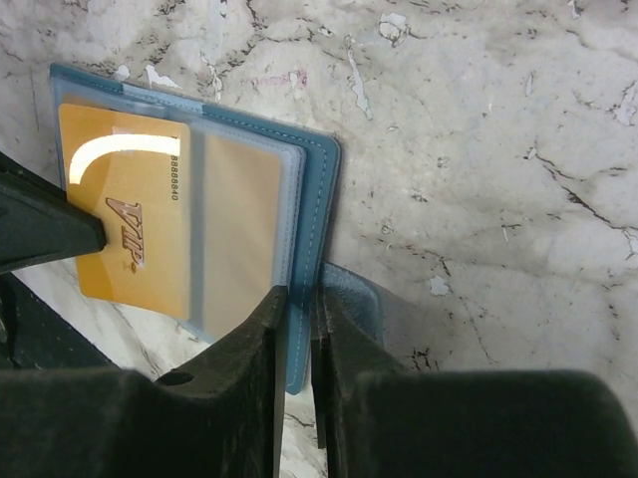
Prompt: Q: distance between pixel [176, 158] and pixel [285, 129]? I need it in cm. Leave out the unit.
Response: 4.6

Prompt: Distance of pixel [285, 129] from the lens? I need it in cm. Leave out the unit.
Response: 13.9

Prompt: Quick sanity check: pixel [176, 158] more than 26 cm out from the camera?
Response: No.

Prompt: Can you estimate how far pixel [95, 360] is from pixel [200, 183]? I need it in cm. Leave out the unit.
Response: 18.3

